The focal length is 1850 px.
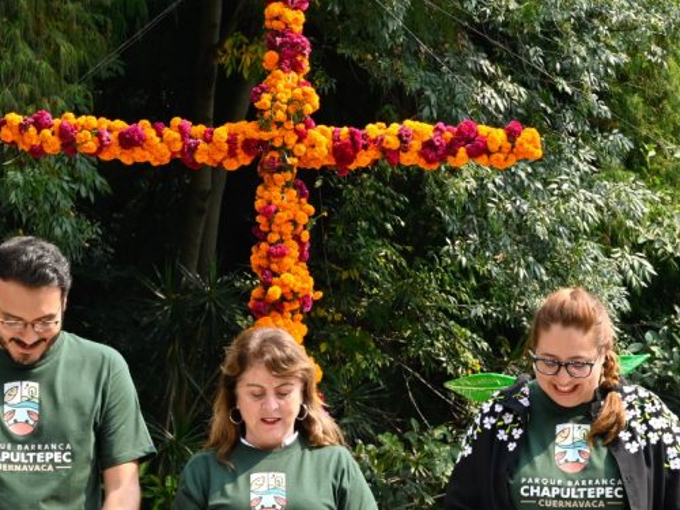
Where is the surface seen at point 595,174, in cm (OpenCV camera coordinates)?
(204, -64, 1505)

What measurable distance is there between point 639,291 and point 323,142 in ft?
25.8

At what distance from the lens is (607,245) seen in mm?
15880

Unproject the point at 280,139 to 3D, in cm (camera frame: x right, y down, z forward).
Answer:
(-29, -56, 901)

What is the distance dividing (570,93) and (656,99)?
5.37 feet

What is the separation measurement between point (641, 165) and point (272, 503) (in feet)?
42.6

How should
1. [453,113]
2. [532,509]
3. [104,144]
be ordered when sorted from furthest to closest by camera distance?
[453,113] > [104,144] > [532,509]

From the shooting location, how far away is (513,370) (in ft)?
50.4

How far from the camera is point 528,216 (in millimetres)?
14414

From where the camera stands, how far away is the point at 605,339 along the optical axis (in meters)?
4.25

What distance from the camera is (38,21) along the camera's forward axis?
45.9ft

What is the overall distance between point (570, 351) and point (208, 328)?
428 inches

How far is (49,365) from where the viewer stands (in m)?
4.34

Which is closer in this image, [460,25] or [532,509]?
[532,509]

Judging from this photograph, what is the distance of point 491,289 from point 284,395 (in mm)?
11242

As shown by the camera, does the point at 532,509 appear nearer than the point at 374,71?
Yes

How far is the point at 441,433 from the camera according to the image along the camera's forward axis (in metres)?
15.0

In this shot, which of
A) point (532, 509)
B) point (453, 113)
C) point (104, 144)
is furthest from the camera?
point (453, 113)

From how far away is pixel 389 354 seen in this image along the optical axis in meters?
15.8

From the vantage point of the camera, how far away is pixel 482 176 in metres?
14.6

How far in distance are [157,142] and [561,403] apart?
5.05 m

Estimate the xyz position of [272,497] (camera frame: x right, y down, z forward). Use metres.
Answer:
(-0.15, 0.55, 4.18)
